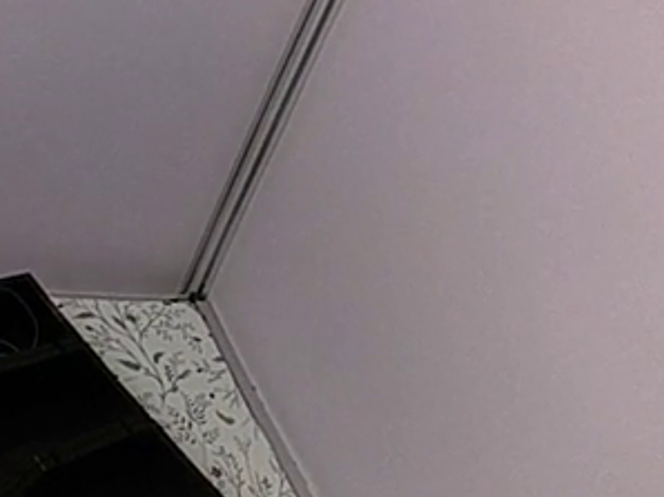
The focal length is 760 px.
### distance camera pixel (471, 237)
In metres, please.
Roughly 0.73 m.

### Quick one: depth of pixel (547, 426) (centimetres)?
It's 64 cm away.

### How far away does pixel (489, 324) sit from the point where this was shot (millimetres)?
That's 698 mm.

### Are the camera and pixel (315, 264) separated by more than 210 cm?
no

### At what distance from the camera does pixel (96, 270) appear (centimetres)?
103 cm, roughly.

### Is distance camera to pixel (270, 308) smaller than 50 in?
yes

